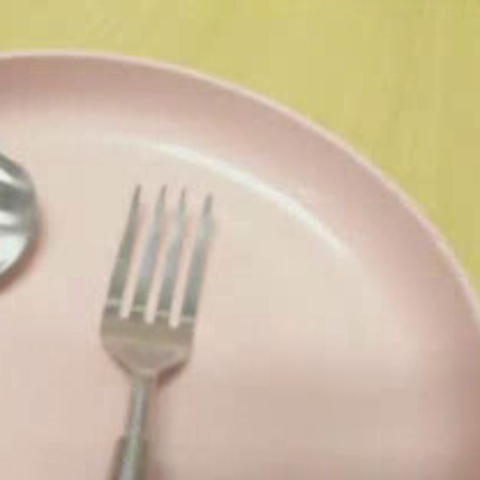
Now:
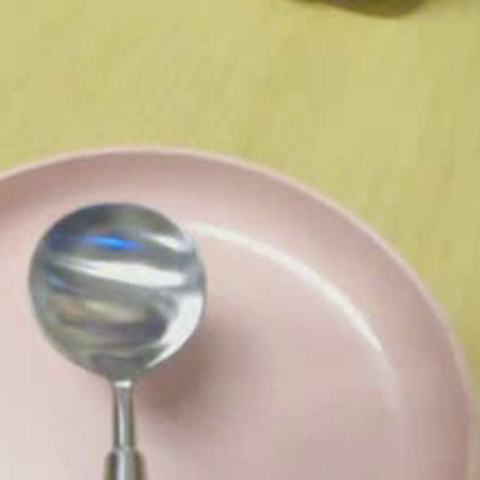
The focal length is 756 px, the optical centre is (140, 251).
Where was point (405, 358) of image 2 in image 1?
[393, 283]
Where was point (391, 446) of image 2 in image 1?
[375, 391]
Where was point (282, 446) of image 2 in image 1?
[248, 394]
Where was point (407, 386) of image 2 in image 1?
[384, 323]
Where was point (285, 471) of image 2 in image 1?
[254, 424]
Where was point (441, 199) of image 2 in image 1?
[387, 147]
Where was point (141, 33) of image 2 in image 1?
out of view
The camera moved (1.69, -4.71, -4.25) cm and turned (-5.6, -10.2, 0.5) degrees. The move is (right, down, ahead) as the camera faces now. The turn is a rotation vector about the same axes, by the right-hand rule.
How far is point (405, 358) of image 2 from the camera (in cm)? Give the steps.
Match in image 1: (393, 283)
Lens distortion: too large to triangulate
Estimated depth ≈ 23.6 cm
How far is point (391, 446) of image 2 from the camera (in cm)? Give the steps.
Match in image 1: (375, 391)
Lens distortion: too large to triangulate
Estimated depth ≈ 22.4 cm
